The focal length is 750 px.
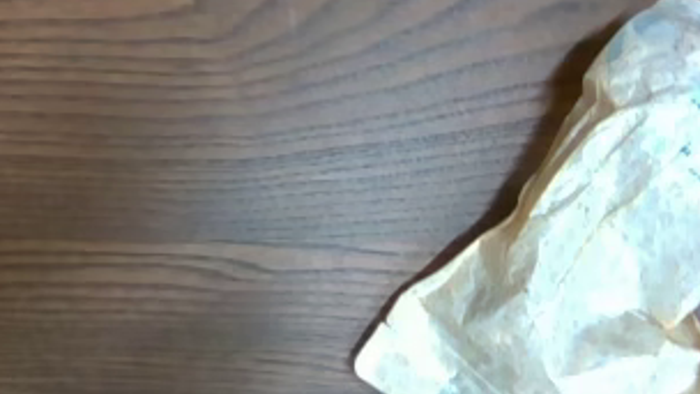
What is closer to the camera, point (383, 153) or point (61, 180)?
point (61, 180)

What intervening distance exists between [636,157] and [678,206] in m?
0.03

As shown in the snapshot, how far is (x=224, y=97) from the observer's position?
360 millimetres

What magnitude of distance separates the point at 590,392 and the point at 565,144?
111 mm

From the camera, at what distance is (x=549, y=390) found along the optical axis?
1.128ft

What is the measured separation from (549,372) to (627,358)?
1.41 inches

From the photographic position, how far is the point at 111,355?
34.4cm

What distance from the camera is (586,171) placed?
34.2 cm

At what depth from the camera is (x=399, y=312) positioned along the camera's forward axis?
1.172ft

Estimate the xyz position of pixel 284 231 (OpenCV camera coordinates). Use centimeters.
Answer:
(-3.3, 1.7, 36.2)

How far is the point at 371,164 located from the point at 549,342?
11.5 centimetres

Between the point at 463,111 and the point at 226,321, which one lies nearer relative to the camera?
the point at 226,321

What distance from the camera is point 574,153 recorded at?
34.2 cm

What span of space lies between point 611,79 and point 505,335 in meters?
0.12

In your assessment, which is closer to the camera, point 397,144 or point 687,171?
point 687,171

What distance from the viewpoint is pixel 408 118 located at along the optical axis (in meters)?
0.38

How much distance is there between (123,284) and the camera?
0.35 metres

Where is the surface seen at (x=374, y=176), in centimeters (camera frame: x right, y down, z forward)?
(1.0, -1.0, 37.1)

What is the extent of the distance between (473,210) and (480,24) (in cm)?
9.0

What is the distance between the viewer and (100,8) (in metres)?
0.35

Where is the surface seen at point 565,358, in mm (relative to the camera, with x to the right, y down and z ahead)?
(94, 72, 343)
